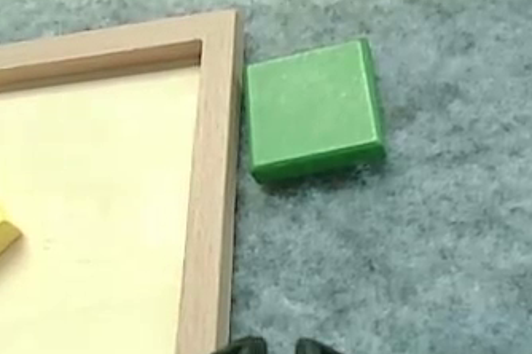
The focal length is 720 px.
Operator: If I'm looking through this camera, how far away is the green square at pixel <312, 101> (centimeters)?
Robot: 18.7
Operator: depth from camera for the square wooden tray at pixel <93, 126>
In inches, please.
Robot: 8.3
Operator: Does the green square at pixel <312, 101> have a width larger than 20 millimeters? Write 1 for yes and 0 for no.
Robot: 1
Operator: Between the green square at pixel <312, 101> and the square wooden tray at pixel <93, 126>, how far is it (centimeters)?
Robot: 6.9
